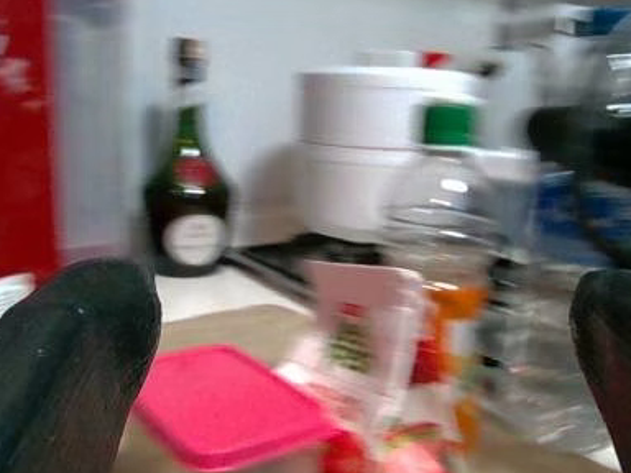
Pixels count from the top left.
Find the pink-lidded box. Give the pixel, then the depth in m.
(217, 406), 0.261m
